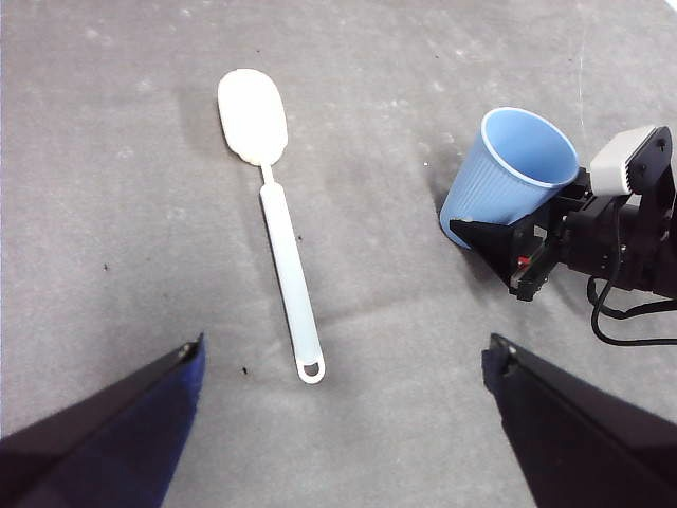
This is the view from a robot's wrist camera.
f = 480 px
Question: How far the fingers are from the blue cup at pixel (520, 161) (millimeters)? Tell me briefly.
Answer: From the fingertips, the distance to the blue cup at pixel (520, 161) comes to 323 mm.

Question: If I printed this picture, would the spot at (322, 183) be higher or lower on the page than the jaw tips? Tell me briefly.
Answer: In the picture, the spot at (322, 183) appears higher than the jaw tips.

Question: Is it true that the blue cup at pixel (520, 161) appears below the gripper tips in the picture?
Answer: No.

